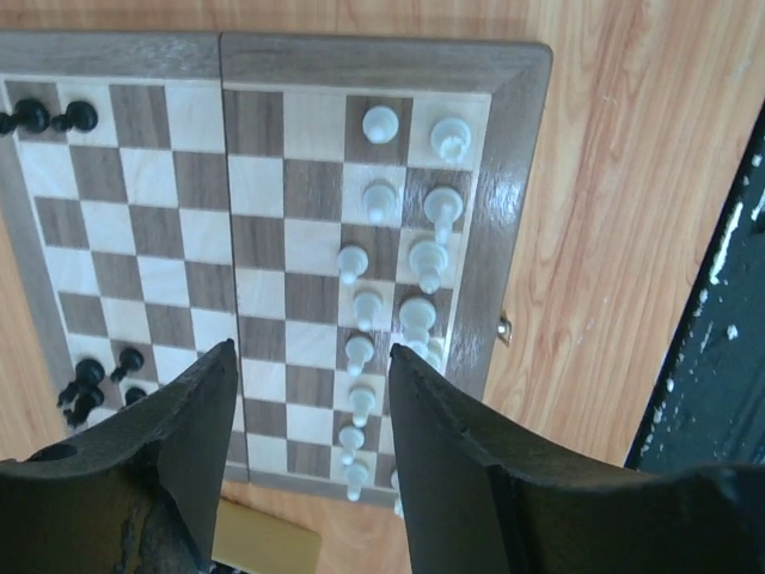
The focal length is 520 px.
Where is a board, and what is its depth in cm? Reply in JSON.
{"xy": [183, 214], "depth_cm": 27.7}
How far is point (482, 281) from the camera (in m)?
0.262
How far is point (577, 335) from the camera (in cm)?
29.2
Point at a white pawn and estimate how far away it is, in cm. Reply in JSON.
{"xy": [359, 347], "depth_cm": 29.0}
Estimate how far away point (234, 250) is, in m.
0.281
